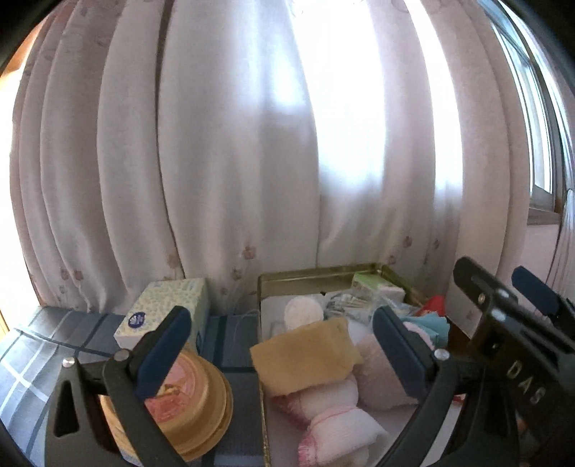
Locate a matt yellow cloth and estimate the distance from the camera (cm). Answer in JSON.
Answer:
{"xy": [306, 356], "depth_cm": 12.4}

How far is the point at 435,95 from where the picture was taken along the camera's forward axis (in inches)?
7.81

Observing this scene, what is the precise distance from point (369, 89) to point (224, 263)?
0.985 ft

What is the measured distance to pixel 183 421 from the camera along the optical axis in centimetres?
9.5

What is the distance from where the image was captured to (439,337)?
0.14 meters

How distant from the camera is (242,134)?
0.722 ft

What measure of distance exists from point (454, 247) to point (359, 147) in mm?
244

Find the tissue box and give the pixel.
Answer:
[165, 309]

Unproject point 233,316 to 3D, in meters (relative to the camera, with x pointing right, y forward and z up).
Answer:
(-0.069, 0.294, -0.100)

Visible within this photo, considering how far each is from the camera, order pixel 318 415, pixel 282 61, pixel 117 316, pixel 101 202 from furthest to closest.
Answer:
pixel 117 316
pixel 101 202
pixel 282 61
pixel 318 415

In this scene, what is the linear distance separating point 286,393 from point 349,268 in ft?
0.75

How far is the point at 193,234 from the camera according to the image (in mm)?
266

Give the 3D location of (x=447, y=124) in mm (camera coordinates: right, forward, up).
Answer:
(243, 215, 178)

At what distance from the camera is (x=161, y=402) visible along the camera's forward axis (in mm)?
106

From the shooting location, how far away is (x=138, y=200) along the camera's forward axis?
23.1 cm

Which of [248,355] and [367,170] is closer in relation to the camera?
[248,355]

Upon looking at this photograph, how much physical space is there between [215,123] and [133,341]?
254 mm

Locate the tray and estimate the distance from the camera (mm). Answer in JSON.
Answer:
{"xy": [316, 274], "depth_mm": 314}

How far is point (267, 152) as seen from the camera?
229mm
